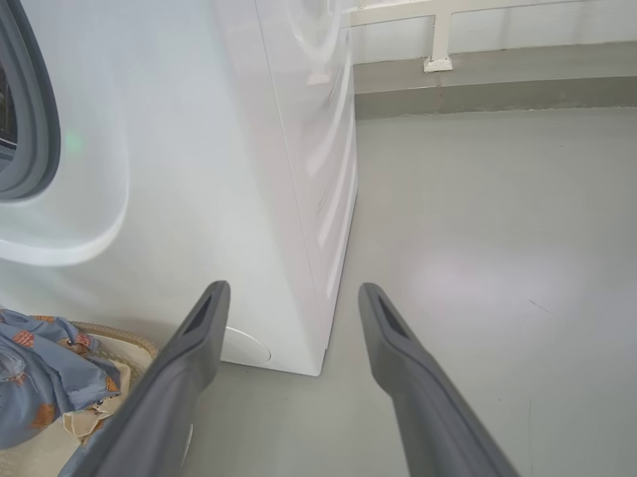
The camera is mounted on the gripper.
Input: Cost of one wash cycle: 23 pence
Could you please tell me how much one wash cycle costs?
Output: One wash cycle costs 23 pence.
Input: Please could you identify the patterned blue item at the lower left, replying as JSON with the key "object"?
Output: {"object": "fabric or clothing"}
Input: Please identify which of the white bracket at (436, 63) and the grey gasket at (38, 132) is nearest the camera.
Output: The nearer one is the grey gasket.
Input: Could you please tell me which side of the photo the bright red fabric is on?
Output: The fabric is blue, on the left.
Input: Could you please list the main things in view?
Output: White appliance, basket with fabric, gripper fingers, floor, ledge, railing
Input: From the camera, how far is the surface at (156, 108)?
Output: About 7 inches from the camera.
